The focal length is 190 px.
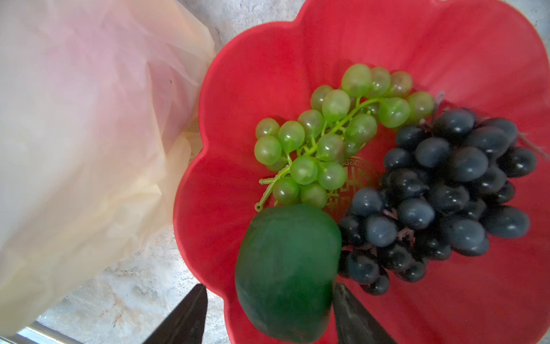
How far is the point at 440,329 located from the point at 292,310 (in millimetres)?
126

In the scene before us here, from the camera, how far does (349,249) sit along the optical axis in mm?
131

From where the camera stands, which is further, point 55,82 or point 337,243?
point 337,243

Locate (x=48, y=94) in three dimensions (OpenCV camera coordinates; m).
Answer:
(-0.079, -0.029, 0.070)

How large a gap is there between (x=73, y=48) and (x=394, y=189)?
17.5 centimetres

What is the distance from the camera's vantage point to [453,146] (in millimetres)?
120

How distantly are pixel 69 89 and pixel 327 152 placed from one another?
12.7 cm

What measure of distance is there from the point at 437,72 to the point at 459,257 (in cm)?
13.2

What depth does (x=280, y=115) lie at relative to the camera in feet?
0.503

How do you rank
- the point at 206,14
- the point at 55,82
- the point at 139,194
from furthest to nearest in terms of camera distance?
the point at 206,14 > the point at 139,194 > the point at 55,82

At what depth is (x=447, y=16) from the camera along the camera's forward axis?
0.118 metres

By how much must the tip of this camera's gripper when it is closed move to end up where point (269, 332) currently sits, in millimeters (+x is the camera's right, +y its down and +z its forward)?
(1, 22, 5)

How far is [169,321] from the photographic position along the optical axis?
0.228 feet

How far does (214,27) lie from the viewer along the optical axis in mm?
164

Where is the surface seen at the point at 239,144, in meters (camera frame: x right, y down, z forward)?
(-0.019, -0.024, 0.138)

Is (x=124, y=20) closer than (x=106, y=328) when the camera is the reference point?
Yes

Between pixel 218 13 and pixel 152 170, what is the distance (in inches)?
5.73

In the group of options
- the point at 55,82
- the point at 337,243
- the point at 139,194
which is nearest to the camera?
the point at 55,82

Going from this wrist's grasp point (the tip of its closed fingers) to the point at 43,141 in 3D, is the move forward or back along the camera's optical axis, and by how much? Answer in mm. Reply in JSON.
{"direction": "back", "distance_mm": 29}

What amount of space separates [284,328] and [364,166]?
0.423ft

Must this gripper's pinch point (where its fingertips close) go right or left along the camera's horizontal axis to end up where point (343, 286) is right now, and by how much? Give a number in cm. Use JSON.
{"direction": "right", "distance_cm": 3.4}

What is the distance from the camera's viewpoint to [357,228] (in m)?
0.125

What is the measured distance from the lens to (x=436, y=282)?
5.95 inches

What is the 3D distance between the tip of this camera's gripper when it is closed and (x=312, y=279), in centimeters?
2.3

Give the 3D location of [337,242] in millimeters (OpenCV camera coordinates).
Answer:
(43, 35, 120)

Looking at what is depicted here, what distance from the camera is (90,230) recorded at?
0.080 metres
